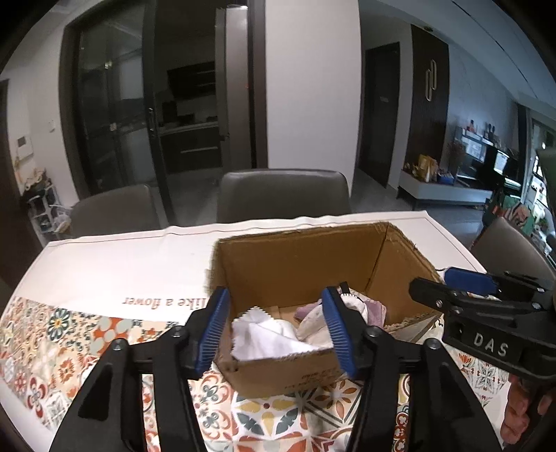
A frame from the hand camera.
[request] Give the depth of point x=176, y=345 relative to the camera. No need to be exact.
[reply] 7 cm.
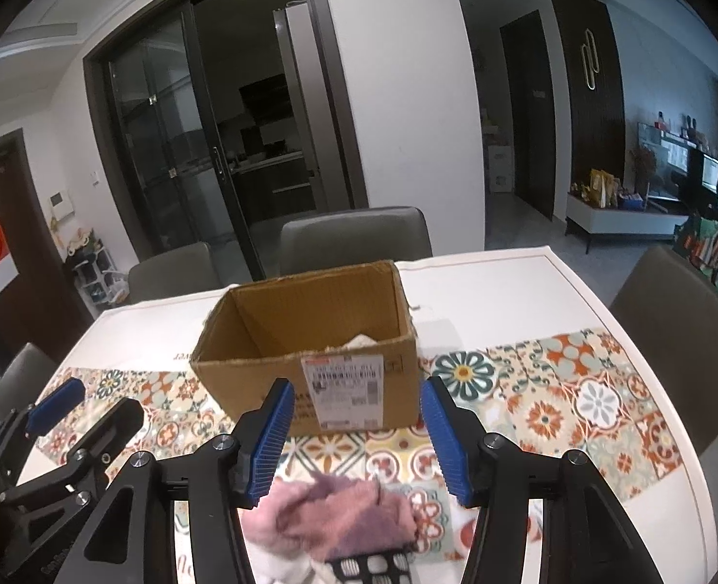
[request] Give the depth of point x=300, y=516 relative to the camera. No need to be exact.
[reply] 22 cm.
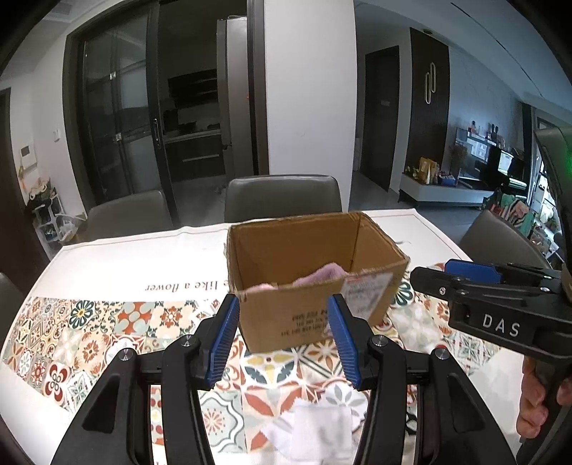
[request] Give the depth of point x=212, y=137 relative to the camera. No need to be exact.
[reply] 283 cm.
